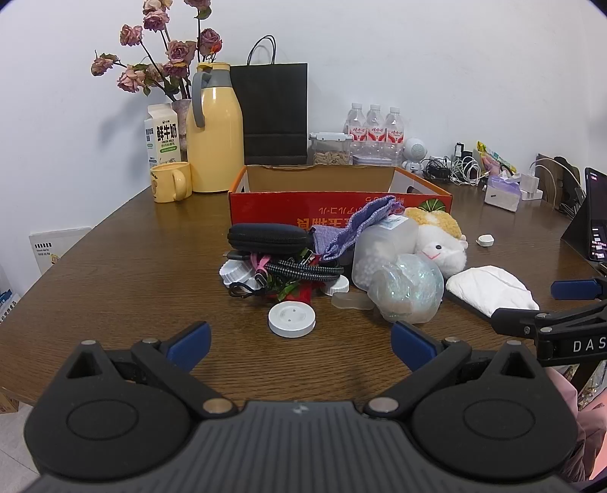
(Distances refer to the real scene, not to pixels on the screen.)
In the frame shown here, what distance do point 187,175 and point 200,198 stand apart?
6.2 centimetres

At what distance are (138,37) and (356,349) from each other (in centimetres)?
81.9

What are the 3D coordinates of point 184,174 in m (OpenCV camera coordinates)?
(-0.258, -0.175, 0.570)

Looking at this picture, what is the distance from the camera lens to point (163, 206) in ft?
1.787

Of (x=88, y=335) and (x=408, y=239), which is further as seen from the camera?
(x=408, y=239)

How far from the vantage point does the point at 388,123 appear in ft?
2.654

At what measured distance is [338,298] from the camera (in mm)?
265

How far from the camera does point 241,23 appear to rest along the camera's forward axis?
638mm

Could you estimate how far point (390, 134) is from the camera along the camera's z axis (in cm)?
79.7

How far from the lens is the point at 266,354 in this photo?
21.3 cm

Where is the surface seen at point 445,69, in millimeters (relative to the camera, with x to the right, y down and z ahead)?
(503, -644, 746)

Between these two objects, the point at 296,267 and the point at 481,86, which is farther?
the point at 481,86

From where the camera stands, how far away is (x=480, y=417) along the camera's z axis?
0.155ft

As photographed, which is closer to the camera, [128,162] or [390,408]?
[390,408]

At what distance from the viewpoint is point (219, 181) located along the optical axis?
61.8 centimetres

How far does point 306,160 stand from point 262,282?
23.32 inches

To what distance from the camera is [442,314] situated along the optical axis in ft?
0.825

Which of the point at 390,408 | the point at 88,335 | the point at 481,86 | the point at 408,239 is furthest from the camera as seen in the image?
the point at 481,86

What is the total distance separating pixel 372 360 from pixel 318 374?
0.148 feet

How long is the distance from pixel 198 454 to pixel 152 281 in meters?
0.299

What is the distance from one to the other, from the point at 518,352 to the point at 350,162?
0.776 m

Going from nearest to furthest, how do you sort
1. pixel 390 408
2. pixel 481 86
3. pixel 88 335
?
pixel 390 408, pixel 88 335, pixel 481 86

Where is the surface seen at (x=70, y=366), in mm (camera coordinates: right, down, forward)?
(-74, 36, 63)
